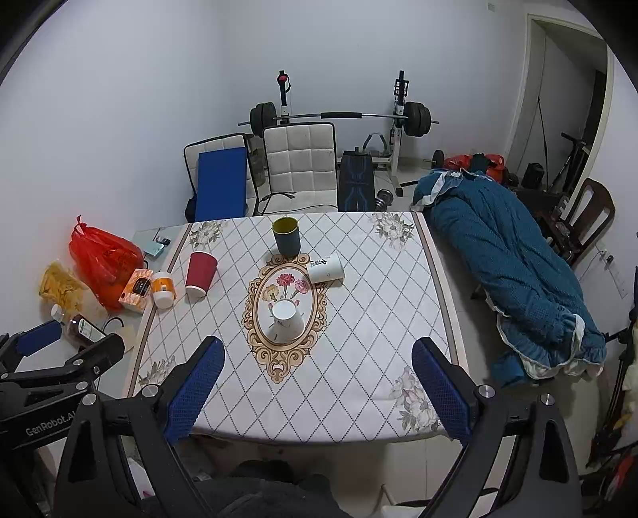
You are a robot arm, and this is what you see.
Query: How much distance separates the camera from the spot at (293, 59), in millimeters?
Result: 1600
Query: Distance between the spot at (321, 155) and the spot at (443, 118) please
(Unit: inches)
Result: 67.8
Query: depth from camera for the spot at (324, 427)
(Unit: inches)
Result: 17.7
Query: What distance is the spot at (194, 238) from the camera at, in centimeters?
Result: 84.3
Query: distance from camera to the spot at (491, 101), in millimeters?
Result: 1649
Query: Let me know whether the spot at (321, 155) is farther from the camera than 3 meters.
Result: No
